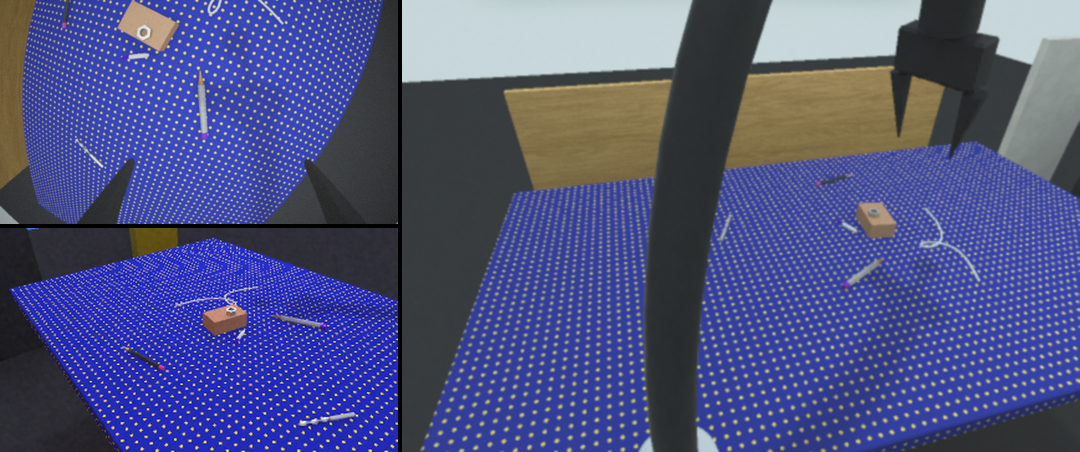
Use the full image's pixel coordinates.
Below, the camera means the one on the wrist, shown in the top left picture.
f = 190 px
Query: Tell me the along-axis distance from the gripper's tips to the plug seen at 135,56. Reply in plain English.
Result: It's 9.2 in.
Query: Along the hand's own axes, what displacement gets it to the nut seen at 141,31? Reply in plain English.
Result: Travel 3.9 in to the left, 1.5 in up and 8.2 in forward.
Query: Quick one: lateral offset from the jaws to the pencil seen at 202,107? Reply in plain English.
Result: Should be 0.4 in to the left.
